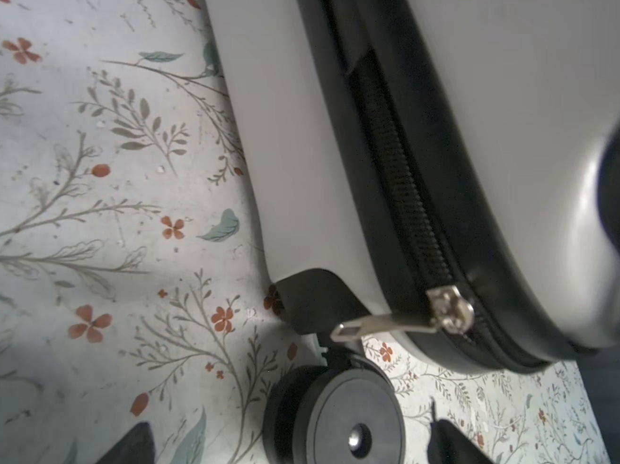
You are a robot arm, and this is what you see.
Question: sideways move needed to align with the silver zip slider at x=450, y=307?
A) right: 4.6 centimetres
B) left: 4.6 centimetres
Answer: A

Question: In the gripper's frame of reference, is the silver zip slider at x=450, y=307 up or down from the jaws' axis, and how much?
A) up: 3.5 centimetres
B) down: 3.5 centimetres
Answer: A

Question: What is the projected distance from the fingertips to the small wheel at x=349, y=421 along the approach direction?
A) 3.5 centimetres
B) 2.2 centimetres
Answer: A

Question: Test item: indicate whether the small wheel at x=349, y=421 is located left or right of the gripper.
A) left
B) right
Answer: B

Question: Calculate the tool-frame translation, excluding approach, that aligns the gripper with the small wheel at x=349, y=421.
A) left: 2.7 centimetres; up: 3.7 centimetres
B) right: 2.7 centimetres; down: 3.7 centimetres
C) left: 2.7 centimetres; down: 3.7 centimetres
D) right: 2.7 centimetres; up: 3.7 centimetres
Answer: B

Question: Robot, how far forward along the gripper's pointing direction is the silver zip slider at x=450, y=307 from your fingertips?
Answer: 1.3 centimetres.

